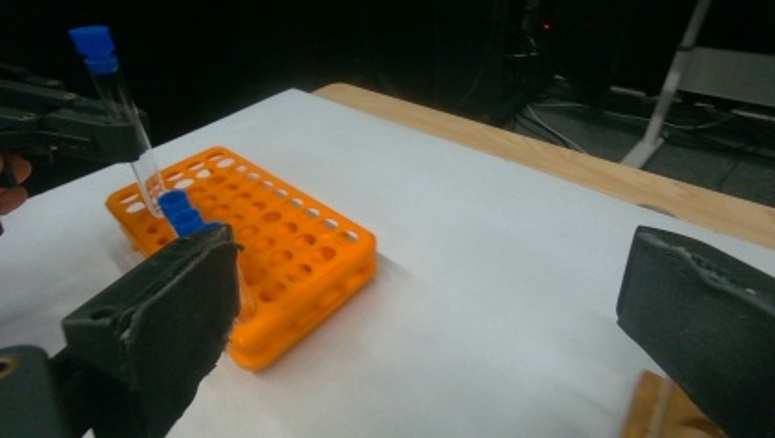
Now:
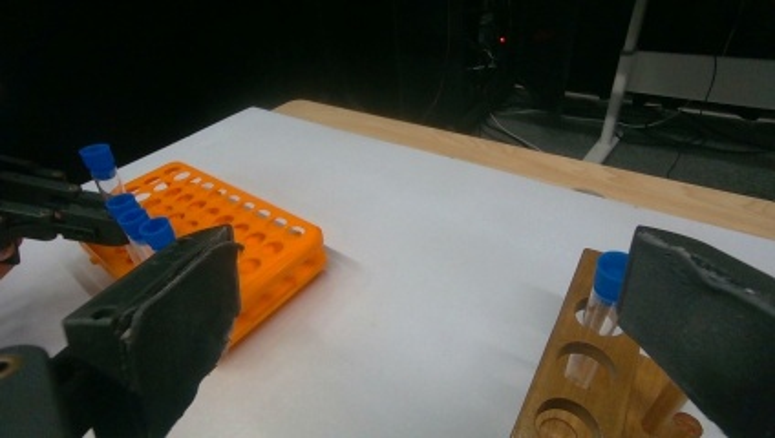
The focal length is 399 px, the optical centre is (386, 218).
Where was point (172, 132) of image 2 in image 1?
[206, 106]
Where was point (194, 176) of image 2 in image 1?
[238, 164]
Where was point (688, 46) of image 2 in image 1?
[754, 44]
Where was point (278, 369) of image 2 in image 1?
[326, 386]
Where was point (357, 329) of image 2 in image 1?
[409, 348]
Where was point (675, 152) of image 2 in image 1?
[724, 158]
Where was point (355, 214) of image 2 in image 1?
[404, 216]
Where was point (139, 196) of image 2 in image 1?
[182, 182]
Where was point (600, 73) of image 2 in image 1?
[650, 69]
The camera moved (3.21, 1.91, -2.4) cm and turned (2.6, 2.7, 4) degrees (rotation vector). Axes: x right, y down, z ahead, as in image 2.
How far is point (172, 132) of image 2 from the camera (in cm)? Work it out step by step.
Same point in image 1: (206, 106)
Lens distortion: small
Without the rotation = (206, 106) rotated by (-2.6, -2.7, -4) degrees = (178, 137)
Disparity in x = 178 - 172 = 6 px, too small to triangulate
Depth by eye: about 116.6 cm
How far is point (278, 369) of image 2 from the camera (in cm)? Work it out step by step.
Same point in image 1: (326, 386)
Lens distortion: small
Without the rotation = (326, 386) rotated by (-2.6, -2.7, -4) degrees = (318, 414)
Disparity in y = 414 - 369 = 45 px
Pixels from centre = 414 - 218 = 196 px
Depth = (focal length * move down - pixels from centre * move ahead) / disparity = (399 * 1.91 - 196 * (-2.4)) / 45 = (762.09 - (-470.4)) / 45 = 1232.49 / 45 = 27.4 cm
